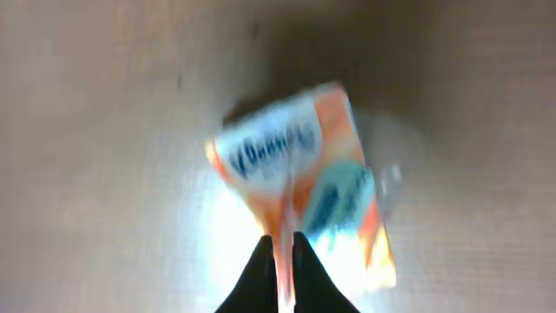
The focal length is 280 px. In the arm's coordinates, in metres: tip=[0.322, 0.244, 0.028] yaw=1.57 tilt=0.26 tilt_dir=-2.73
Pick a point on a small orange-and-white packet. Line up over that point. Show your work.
Small orange-and-white packet: pixel (295, 174)
Going straight down, the gripper lands at: (284, 215)
Gap right in the image ~ 0.006 m
Gap up in the image ~ 0.027 m
Image right, in the arm's axes = (cos(yaw), sin(yaw)) = (cos(1.57), sin(1.57)) = (0.001, 1.000)
Image up, in the arm's axes = (-sin(yaw), cos(yaw)) = (-1.000, 0.001)
Move = gap right * image right + gap up * image up = 0.006 * (0.001, 1.000) + 0.027 * (-1.000, 0.001) = (-0.027, 0.006) m
Goal = tip + move = (0.322, 0.244) + (-0.027, 0.006) = (0.295, 0.250) m
Distance to move = sqrt((-0.027)**2 + 0.006**2) = 0.028 m
Lined up already (within 0.02 m)? 0.028 >= 0.02, so no
